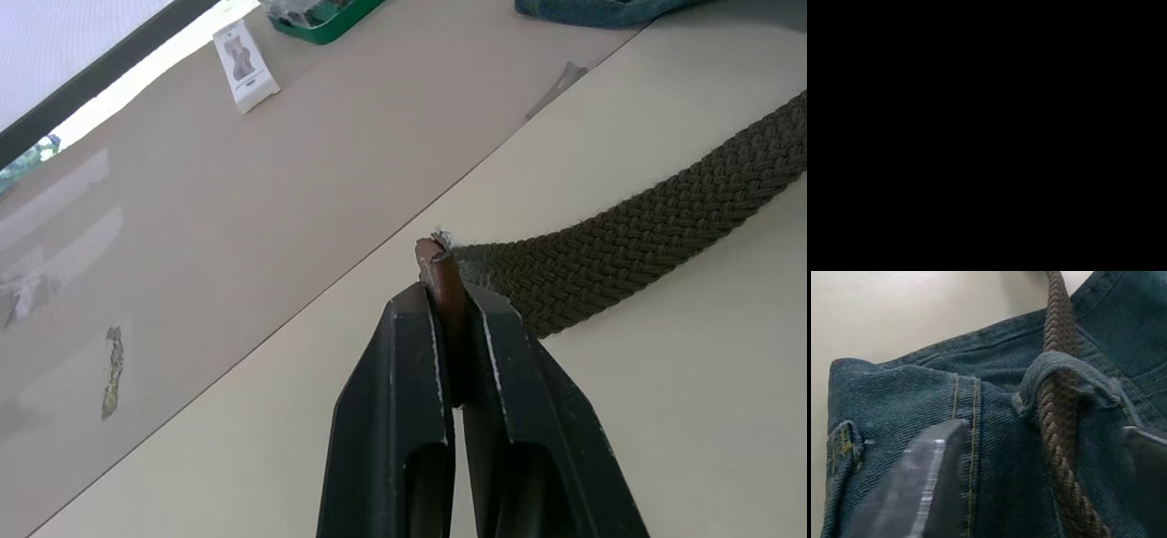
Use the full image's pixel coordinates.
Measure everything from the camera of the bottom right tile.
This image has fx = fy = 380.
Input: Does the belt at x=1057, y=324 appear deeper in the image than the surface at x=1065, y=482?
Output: Yep
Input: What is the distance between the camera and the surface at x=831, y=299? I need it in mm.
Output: 218
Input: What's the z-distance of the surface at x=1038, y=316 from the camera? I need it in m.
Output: 0.206
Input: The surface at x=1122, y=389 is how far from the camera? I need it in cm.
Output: 16.2
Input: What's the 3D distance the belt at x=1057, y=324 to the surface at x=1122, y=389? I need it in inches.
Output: 1.6
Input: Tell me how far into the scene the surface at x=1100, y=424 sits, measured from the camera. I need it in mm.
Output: 123
